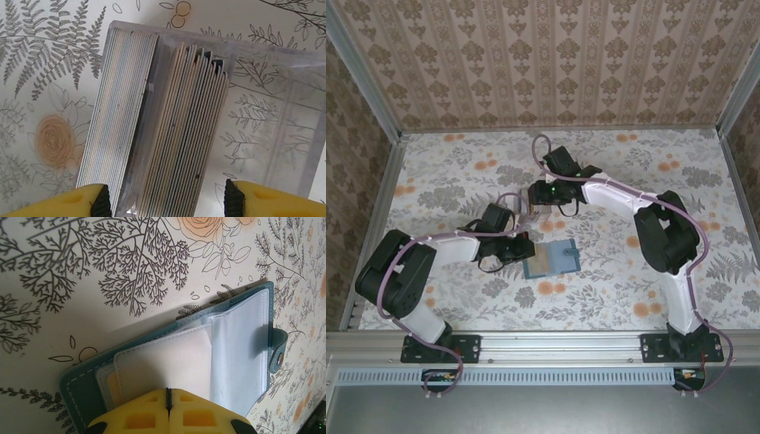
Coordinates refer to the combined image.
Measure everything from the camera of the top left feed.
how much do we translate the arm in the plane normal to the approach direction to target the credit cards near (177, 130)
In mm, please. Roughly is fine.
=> 4 mm right / 7 mm up
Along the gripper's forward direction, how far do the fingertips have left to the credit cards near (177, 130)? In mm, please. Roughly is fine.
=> approximately 26 mm
